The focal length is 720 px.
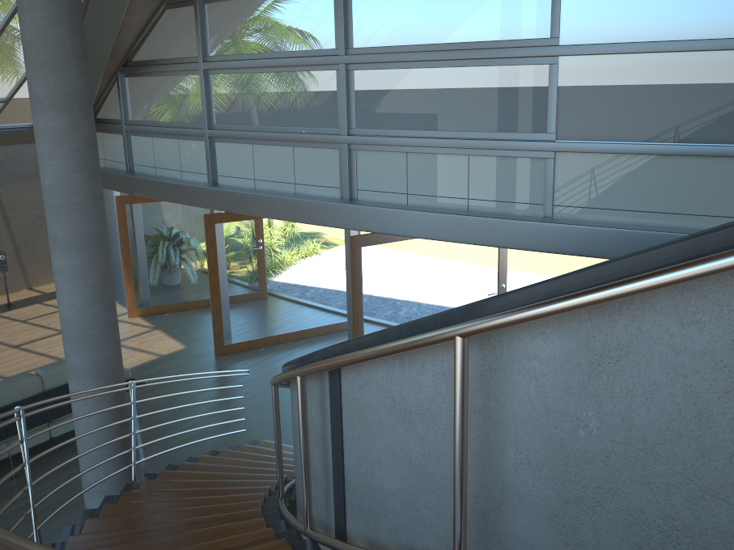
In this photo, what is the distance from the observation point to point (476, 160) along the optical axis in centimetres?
734

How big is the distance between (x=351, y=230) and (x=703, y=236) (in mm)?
7154

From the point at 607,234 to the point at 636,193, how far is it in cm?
49

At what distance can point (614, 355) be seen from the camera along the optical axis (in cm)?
164

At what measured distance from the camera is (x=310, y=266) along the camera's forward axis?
10288mm

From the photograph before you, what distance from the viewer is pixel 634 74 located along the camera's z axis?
6334mm

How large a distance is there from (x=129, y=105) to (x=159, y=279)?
2782mm

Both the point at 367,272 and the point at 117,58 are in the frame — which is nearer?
the point at 367,272

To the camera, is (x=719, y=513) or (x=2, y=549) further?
(x=719, y=513)

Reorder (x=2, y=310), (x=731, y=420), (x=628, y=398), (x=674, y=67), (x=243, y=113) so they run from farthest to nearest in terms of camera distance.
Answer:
1. (x=2, y=310)
2. (x=243, y=113)
3. (x=674, y=67)
4. (x=628, y=398)
5. (x=731, y=420)

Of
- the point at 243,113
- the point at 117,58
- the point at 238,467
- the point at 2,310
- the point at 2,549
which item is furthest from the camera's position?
the point at 2,310

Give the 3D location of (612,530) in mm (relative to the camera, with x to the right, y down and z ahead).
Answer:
(597, 621, 1742)

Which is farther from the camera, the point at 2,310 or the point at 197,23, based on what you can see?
the point at 2,310

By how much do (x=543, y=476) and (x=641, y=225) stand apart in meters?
5.19

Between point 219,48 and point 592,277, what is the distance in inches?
340

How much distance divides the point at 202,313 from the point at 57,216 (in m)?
7.07

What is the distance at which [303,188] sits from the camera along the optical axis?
348 inches

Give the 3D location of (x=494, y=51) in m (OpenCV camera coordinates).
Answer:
(1.23, -2.17, 6.91)

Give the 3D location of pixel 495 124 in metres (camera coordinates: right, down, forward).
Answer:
(1.29, -1.51, 7.14)

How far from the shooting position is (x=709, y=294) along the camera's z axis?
146 centimetres

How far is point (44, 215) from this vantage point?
13.5 meters

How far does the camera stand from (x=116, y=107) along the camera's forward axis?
11714 millimetres

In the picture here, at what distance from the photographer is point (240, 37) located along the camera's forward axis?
9.02m
